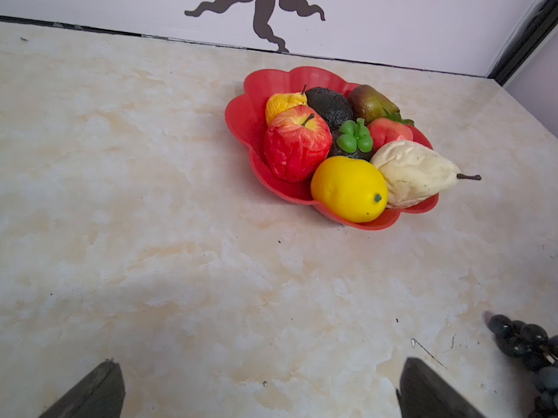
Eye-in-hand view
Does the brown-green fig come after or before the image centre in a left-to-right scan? After.
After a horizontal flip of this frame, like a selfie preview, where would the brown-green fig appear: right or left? Left.
